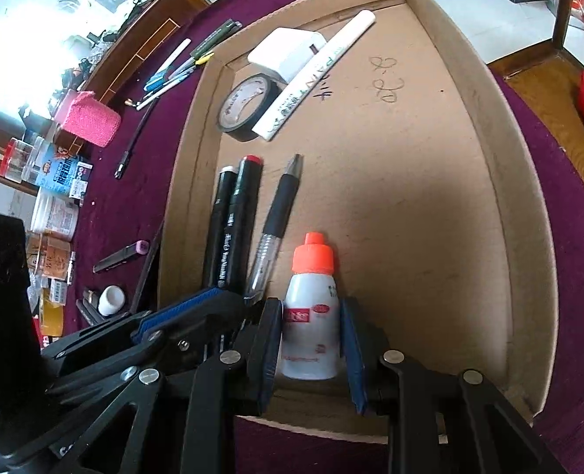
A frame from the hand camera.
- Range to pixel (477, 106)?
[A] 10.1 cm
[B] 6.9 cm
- [A]
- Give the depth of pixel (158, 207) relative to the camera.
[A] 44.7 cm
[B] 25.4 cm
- [B]
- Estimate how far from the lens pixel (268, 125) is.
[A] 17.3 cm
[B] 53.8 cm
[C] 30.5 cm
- [A]
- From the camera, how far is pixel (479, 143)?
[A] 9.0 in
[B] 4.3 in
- [B]
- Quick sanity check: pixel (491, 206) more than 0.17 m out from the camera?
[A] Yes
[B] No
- [B]
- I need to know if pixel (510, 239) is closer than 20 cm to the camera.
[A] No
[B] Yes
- [B]
